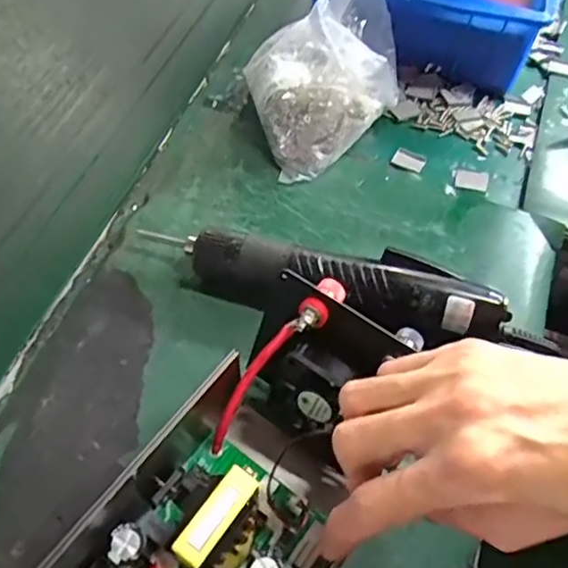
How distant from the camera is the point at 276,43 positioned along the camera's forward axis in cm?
46.4

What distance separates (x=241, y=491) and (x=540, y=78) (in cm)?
44.2

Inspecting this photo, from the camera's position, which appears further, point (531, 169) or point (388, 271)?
point (531, 169)

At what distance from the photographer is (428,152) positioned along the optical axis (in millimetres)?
489

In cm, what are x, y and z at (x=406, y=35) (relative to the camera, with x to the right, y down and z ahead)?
(10.0, -20.3, 49.3)

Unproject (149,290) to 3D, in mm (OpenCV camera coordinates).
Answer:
(-87, 4, 406)

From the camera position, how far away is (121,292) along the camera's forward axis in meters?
0.404

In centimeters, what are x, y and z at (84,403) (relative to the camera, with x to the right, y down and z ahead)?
(-11.5, 6.9, 36.5)

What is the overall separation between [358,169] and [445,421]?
0.278m

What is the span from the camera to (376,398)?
26.3cm

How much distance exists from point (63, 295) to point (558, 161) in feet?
1.249

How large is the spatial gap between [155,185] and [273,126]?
97 mm

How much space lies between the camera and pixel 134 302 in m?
0.402

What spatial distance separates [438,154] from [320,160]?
10.3cm

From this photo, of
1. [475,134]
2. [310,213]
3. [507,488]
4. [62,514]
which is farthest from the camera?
[475,134]

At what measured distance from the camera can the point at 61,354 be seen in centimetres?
38.1

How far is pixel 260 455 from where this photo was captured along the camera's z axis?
13.83 inches

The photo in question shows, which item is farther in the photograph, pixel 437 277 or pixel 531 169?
pixel 531 169

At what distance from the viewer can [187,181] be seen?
45.7cm

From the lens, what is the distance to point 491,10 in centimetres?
44.9

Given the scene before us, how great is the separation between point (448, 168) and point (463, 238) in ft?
0.248

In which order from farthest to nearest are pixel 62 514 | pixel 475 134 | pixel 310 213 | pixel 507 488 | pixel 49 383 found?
pixel 475 134 → pixel 310 213 → pixel 49 383 → pixel 62 514 → pixel 507 488

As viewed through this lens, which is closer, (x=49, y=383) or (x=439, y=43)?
(x=49, y=383)
